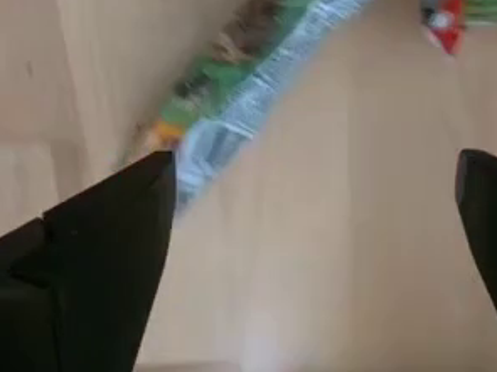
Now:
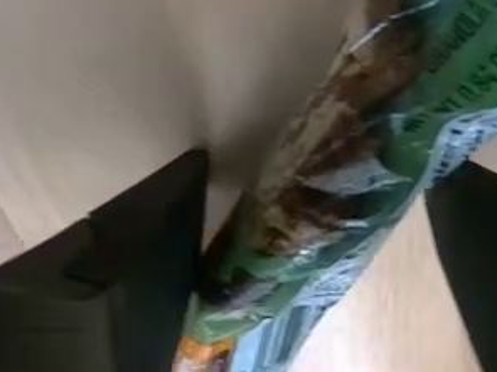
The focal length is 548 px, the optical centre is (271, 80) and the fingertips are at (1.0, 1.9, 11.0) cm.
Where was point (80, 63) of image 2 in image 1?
out of view
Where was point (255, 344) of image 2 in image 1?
[194, 139]
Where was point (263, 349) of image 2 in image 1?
[200, 145]
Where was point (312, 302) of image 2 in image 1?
[233, 129]
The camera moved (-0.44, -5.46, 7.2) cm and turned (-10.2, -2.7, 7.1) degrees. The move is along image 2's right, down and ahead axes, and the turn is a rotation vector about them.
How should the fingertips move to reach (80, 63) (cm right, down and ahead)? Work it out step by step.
In image 1: out of view, so can't triangulate
Depth ≈ 9.8 cm
Right of the camera = (x − centre x) × depth / focal length = (80 − 271) × 9.8 / 548 = -3.4 cm
Down from the camera = (y − centre y) × depth / focal length = (63 − 80) × 9.8 / 548 = -0.3 cm
From the fingertips = (right, down, depth) − fingertips = (-3.4, -0.3, 9.8) − (1.0, 1.9, 11.0) = (-4.4, -2.2, -1.2) cm
Between the fingers? no
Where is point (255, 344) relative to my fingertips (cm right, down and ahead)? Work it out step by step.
In image 1: (194, 139)
Lens distortion: small
With the camera's turn undone = (194, 139) rotated by (10.2, 2.7, -7.1) degrees = (222, 49)
Shift in y = 49 − 344 = -295 px
Pixels from centre = 49 − 80 = -31 px
Depth = (focal length × move down − pixels from centre × move ahead) / shift = (548 × (-5.46) − (-31) × 7.2) / (-295) = (-2992.08 − (-223.2)) / (-295) = -2768.88 / (-295) = 9.4 cm
Right of the camera = (x − centre x) × depth / focal length = (255 − 271) × 9.4 / 548 = -0.3 cm
Down from the camera = (y − centre y) × depth / focal length = (344 − 80) × 9.4 / 548 = 4.5 cm
From the fingertips = (right, down, depth) − fingertips = (-0.3, 4.5, 9.4) − (1.0, 1.9, 11.0) = (-1.3, 2.6, -1.6) cm
Between the fingers? no
